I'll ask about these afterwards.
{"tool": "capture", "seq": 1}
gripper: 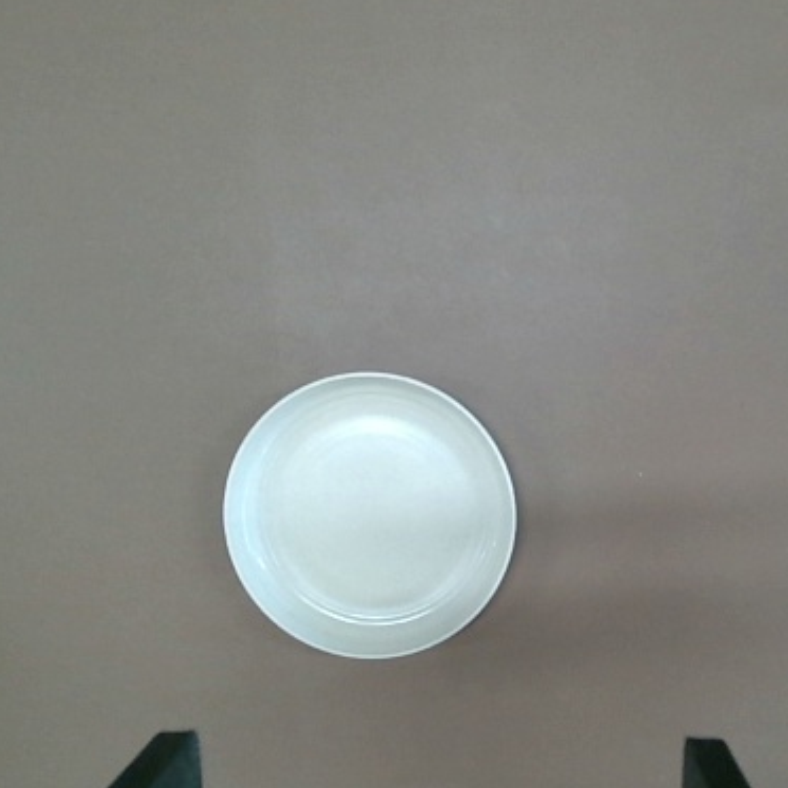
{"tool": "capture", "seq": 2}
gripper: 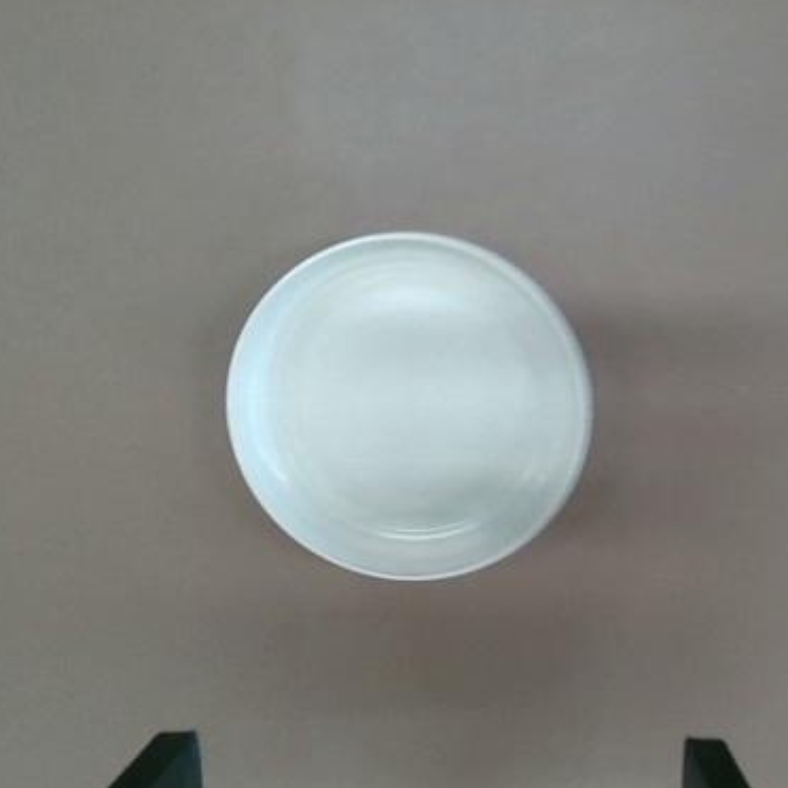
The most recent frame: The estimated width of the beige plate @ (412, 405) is 20.2 centimeters.
